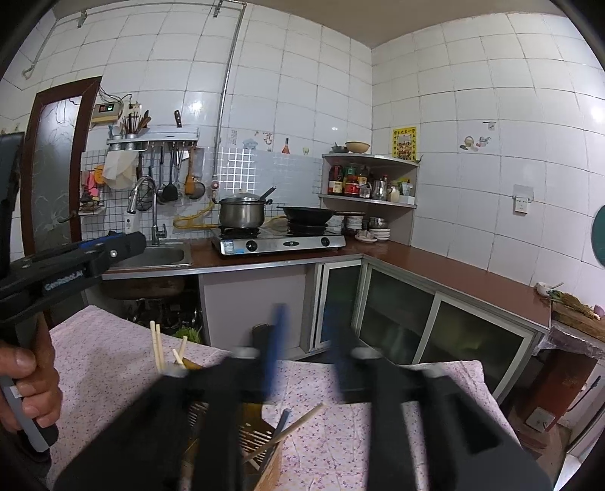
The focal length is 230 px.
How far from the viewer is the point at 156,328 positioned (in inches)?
8.65

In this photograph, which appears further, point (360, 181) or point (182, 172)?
point (360, 181)

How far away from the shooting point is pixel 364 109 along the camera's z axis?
6.058ft

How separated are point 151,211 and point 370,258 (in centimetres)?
135.6

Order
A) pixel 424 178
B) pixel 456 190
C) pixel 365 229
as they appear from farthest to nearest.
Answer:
1. pixel 365 229
2. pixel 424 178
3. pixel 456 190

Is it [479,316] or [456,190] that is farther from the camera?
[456,190]

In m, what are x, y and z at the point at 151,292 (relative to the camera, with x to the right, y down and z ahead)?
(-0.691, 0.199, 0.890)

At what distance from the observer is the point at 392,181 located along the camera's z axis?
1641 mm

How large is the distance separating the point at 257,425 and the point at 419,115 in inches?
80.05

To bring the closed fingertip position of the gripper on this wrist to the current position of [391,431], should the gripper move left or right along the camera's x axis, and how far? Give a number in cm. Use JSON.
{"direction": "right", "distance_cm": 2.4}

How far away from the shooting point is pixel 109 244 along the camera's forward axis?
126 mm

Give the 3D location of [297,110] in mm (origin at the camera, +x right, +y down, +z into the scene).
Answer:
(-44, -1047, 1548)

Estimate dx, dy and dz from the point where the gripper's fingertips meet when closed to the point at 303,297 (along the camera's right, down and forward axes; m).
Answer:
(0.003, 0.245, 1.189)

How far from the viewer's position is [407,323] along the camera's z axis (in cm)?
114.7

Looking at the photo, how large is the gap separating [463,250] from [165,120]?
7.007 ft

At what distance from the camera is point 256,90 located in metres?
1.353

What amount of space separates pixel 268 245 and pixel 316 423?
904 millimetres

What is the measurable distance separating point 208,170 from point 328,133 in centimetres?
99.0

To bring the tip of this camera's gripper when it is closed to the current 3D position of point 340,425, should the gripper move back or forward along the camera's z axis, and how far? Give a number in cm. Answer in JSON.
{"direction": "forward", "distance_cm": 16.1}

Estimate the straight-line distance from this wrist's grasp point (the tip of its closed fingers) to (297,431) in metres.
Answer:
0.286

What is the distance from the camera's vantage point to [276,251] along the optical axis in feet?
3.905

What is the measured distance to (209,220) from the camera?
1.432 m

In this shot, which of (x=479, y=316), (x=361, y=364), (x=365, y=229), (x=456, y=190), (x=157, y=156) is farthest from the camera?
(x=365, y=229)

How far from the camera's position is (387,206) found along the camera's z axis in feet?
6.039

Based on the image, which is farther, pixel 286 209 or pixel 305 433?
pixel 286 209

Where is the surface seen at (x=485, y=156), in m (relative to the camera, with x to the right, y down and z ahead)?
(1.185, -0.603, 1.079)

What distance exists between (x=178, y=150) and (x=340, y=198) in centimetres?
117.0
